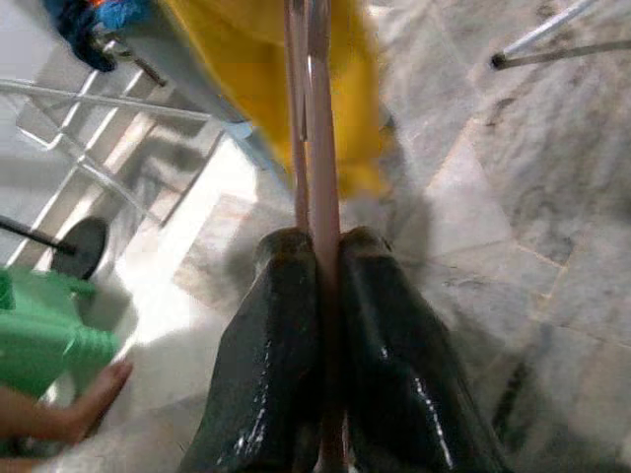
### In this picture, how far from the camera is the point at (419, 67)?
approximately 107.0 cm

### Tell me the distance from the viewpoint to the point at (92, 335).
approximately 121.6 cm

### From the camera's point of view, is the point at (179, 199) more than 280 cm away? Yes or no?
no

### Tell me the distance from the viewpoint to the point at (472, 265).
approximately 79.9 cm

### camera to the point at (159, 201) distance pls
approximately 140.3 cm

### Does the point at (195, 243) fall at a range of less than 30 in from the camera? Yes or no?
no

